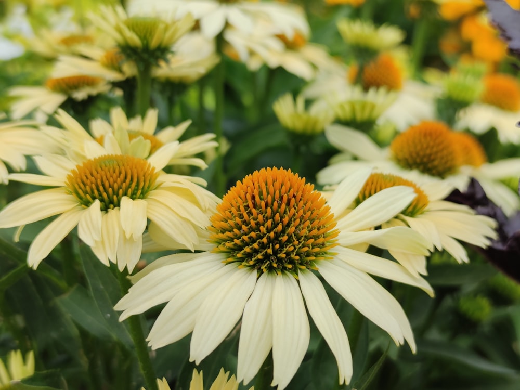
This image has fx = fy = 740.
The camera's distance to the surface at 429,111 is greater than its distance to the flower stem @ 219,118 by 10.6 cm.
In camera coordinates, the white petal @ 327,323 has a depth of 21.1 cm.
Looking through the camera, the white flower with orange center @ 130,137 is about 27.4 cm away.
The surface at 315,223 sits 23.3 cm from the camera.
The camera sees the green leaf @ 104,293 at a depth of 24.8 cm.
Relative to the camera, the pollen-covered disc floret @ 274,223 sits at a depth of 23.1 cm.
